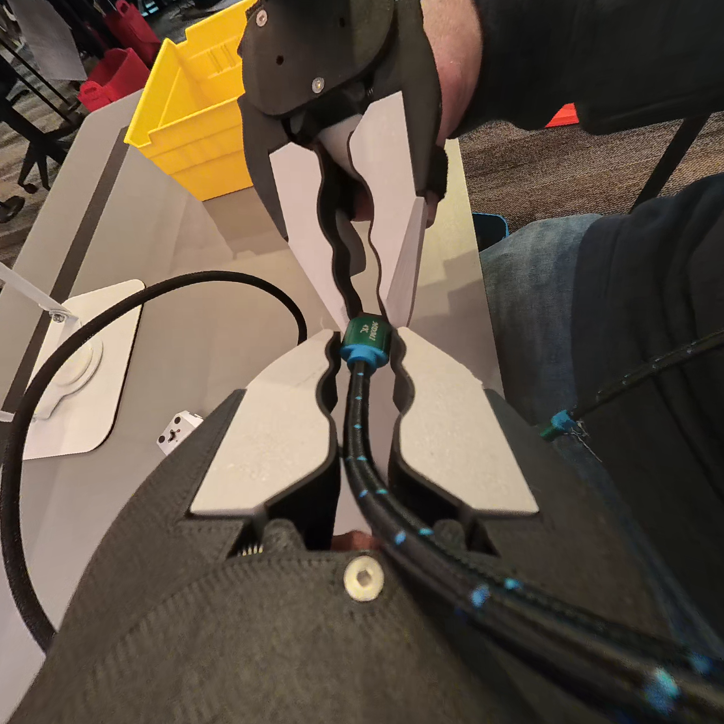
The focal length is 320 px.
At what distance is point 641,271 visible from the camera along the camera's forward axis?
22.8cm

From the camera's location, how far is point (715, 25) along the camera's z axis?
0.174 m

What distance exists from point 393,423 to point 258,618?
8.73 inches

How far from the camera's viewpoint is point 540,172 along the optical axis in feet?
3.627

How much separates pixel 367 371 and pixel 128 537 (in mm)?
80

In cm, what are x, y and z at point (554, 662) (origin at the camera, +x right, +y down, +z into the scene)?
(2.5, 3.9, 4.1)

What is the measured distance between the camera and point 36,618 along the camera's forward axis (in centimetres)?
16.7

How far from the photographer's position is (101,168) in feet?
1.940

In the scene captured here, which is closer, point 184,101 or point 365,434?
point 365,434

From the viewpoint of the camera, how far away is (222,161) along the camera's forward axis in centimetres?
39.0

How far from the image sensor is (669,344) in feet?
0.653

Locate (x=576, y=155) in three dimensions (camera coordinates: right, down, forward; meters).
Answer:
(0.745, -0.716, 1.082)

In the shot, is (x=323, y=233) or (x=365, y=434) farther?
(x=323, y=233)

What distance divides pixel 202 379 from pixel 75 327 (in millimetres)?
236

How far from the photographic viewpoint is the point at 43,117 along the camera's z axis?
9.346 feet

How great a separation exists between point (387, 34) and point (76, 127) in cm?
349.0

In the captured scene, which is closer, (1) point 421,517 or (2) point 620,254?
(1) point 421,517

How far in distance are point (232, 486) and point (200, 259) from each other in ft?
1.379

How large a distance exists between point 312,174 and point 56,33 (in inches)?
153.73

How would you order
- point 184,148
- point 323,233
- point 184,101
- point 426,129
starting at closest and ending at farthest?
point 426,129 < point 323,233 < point 184,148 < point 184,101

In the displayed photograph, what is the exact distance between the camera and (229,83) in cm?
47.3

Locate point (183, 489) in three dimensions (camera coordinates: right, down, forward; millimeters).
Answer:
(-37, 26, 67)

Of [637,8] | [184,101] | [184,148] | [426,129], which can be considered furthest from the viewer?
[184,101]
